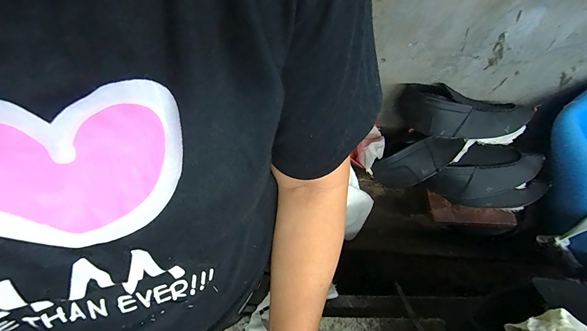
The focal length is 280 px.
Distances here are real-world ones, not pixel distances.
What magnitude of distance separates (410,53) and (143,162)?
627 millimetres

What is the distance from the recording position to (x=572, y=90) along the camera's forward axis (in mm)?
679

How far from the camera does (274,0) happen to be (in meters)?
0.131

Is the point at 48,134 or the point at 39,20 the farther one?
the point at 48,134

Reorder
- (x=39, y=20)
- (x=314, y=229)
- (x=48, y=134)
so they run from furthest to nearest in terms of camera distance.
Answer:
(x=314, y=229)
(x=48, y=134)
(x=39, y=20)

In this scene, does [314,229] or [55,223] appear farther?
[314,229]

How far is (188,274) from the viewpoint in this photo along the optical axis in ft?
0.750

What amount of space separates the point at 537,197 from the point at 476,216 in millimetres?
136

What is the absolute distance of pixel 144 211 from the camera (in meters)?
0.159

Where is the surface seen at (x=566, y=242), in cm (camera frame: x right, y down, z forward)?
(58.1, 16.4, 61.3)

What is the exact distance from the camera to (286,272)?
289 mm

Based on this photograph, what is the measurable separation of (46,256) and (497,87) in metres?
0.854

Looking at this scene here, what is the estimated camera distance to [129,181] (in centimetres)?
15.5

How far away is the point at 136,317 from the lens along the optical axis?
0.220m

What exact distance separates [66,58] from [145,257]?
0.410ft

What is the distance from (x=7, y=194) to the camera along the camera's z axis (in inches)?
5.38

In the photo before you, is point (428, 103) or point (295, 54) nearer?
point (295, 54)

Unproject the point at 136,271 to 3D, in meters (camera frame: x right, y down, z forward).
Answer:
(-0.106, 0.072, 0.190)

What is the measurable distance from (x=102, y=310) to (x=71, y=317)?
21 mm

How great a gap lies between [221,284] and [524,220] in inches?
29.05

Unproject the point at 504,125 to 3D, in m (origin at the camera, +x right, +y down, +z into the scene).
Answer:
(0.455, -0.085, 0.619)

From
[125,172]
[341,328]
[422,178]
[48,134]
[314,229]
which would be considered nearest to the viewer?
[48,134]

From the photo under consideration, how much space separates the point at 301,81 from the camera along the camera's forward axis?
6.70 inches
